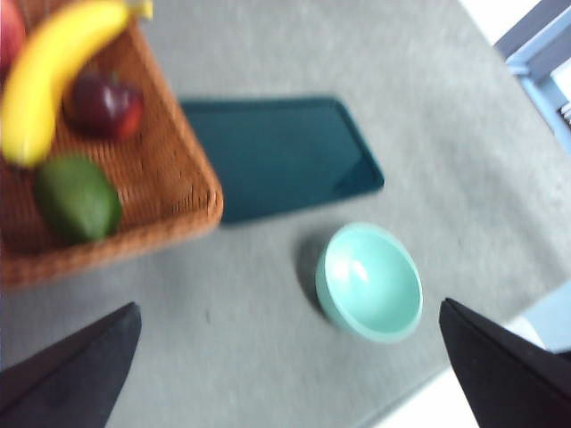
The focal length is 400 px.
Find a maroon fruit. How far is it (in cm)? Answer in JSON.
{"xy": [105, 106], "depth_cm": 34.2}
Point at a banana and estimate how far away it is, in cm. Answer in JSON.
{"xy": [53, 75], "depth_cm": 35.0}
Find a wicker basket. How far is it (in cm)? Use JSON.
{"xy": [170, 170], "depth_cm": 37.8}
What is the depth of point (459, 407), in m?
0.471
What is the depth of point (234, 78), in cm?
52.5
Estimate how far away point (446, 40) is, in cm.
88.4
